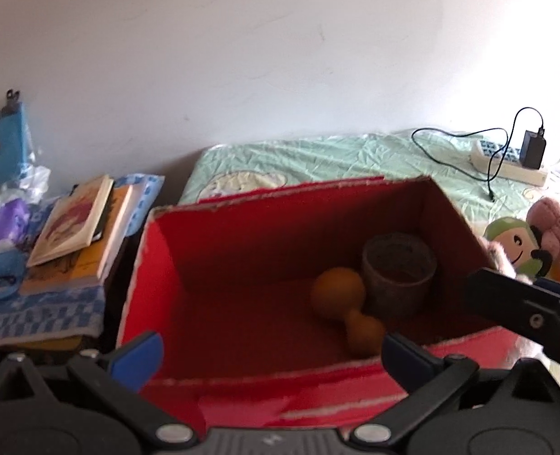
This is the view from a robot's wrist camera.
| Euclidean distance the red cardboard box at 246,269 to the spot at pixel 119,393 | 31 centimeters |
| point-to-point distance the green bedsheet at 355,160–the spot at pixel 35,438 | 62 centimeters |
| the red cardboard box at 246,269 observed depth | 38 centimeters |
